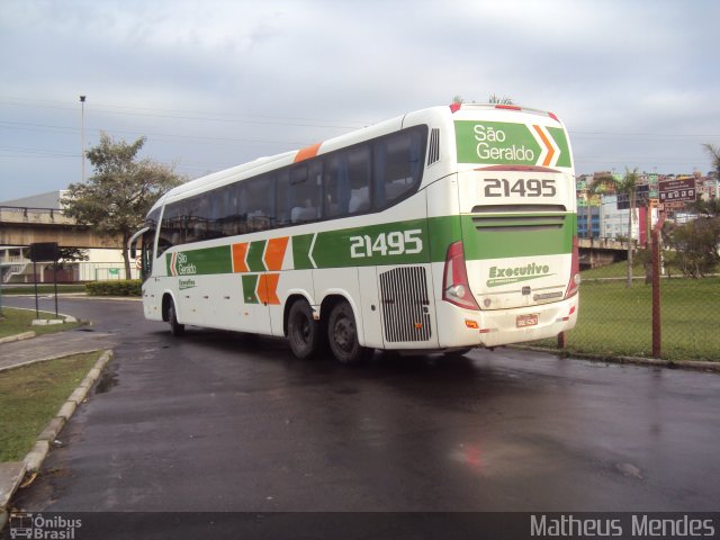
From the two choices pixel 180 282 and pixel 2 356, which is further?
pixel 180 282

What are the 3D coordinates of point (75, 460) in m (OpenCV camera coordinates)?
(-2.44, 1.64, 5.48)

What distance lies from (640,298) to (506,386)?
63.0ft

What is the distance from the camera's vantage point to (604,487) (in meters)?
4.41

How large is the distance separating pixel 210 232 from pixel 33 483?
8.97m

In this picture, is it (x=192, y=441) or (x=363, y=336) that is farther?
(x=363, y=336)

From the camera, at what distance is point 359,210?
9.09 metres

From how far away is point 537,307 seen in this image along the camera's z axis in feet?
27.1

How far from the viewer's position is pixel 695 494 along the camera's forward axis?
14.0 feet

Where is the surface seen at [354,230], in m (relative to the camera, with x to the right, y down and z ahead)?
(-0.07, -0.57, 9.17)

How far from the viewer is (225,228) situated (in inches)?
508

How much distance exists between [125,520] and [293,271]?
6778 mm

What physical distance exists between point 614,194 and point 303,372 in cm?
3177

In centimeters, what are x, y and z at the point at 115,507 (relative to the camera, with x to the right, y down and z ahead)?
(-168, 163, 436)

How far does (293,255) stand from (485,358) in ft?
11.9

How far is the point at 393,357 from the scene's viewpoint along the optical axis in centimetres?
1092

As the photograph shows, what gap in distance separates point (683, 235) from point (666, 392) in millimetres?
23338

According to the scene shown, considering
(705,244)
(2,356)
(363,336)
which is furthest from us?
(705,244)

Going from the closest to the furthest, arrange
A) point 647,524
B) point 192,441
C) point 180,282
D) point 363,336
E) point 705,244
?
point 647,524 → point 192,441 → point 363,336 → point 180,282 → point 705,244

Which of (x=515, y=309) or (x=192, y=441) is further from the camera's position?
(x=515, y=309)

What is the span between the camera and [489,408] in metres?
6.84

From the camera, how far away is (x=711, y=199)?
30062mm

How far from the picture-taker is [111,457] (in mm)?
5543
